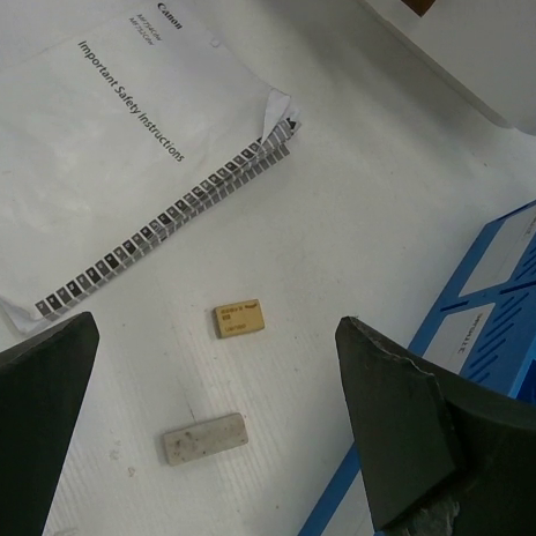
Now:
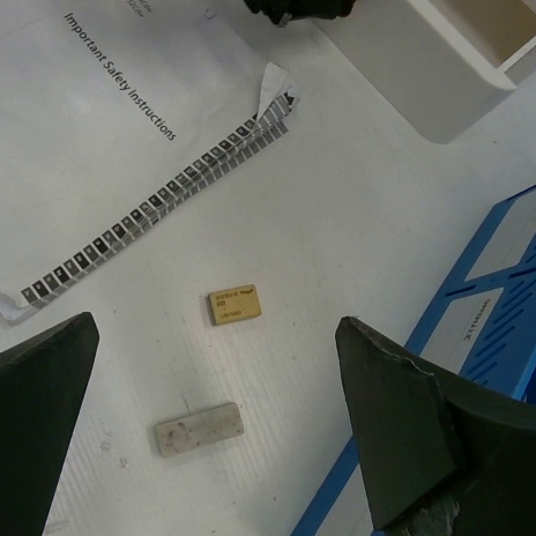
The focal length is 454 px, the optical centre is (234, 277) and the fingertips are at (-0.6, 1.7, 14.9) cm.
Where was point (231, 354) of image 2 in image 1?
[236, 366]
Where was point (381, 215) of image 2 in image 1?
[378, 234]
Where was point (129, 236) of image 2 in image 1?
[139, 252]
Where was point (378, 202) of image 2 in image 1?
[375, 221]
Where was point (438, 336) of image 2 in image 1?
[434, 349]
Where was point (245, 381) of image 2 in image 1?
[249, 392]
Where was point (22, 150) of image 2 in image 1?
[37, 170]
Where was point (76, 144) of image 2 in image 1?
[89, 165]
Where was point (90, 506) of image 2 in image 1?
[99, 514]
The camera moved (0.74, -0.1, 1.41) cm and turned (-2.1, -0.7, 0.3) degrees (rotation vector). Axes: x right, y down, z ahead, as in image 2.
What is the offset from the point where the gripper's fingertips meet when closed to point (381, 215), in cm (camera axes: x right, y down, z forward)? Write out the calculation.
Same point in image 1: (378, 234)
Lens distortion: small
Without the rotation = (378, 234) rotated by (2.1, 0.7, -0.3) degrees = (384, 216)
Shift in x = 384 - 381 = 3 px, too small to triangulate
Depth ≈ 35.6 cm
Right of the camera = (x - centre x) × depth / focal length = (381 - 234) × 35.6 / 454 = 11.5 cm
Down from the camera = (y - centre y) × depth / focal length = (215 - 277) × 35.6 / 454 = -4.9 cm
From the fingertips = (right, down, depth) - fingertips = (11.5, -4.9, 35.6) - (-0.6, 1.7, 14.9) = (12.1, -6.6, 20.7) cm
Between the fingers? no
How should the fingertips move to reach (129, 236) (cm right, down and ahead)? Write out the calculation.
Same point in image 1: (139, 252)
Lens distortion: small
Without the rotation = (139, 252) rotated by (2.1, 0.7, -0.3) degrees = (144, 236)
Shift in x = 144 - 129 = 15 px
Pixels from centre = 144 - 234 = -90 px
Depth = (focal length × move right - pixels from centre × move ahead) / shift = (454 × 0.74 - (-90) × 1.41) / 15 = (335.96 - (-126.9)) / 15 = 462.86 / 15 = 30.9 cm
Right of the camera = (x - centre x) × depth / focal length = (129 - 234) × 30.9 / 454 = -7.1 cm
Down from the camera = (y - centre y) × depth / focal length = (236 - 277) × 30.9 / 454 = -2.8 cm
From the fingertips = (right, down, depth) - fingertips = (-7.1, -2.8, 30.9) - (-0.6, 1.7, 14.9) = (-6.5, -4.5, 16.0) cm
Between the fingers? no
